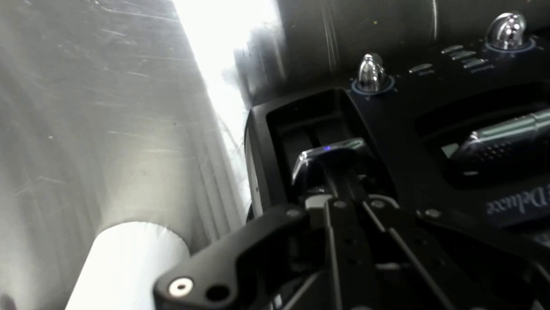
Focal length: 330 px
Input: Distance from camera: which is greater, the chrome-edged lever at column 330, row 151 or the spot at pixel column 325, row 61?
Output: the spot at pixel column 325, row 61
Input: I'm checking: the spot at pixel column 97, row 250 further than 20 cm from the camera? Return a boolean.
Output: true
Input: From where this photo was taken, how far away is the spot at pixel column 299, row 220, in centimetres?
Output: around 11.7 cm
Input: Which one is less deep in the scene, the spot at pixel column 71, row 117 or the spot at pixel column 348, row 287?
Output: the spot at pixel column 348, row 287
